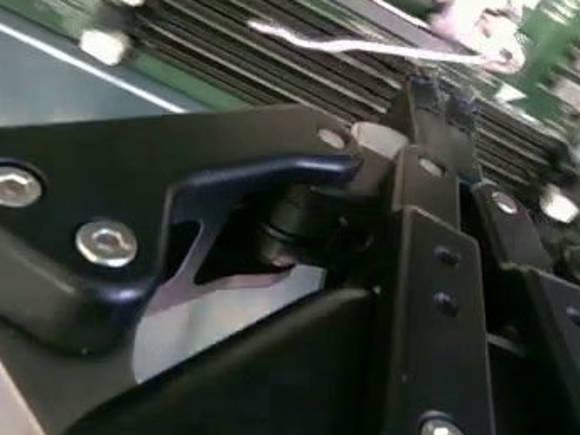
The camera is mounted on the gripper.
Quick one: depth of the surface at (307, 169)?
Roughly 0.104 m
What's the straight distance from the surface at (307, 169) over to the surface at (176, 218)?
Roughly 0.024 m
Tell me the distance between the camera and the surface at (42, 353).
Roughly 0.074 m
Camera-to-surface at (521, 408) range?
Roughly 0.081 m
